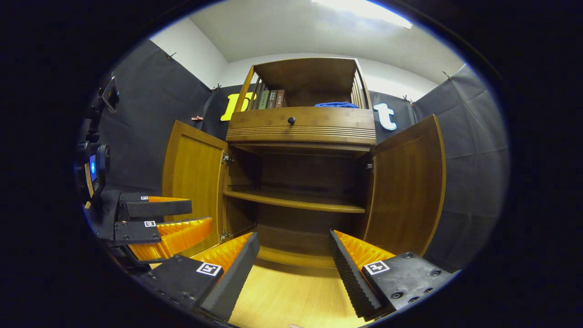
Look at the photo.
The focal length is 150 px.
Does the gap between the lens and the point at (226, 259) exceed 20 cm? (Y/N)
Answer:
N.
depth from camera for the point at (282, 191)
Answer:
About 81.0 cm.
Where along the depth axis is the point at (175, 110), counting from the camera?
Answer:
About 74.9 cm.
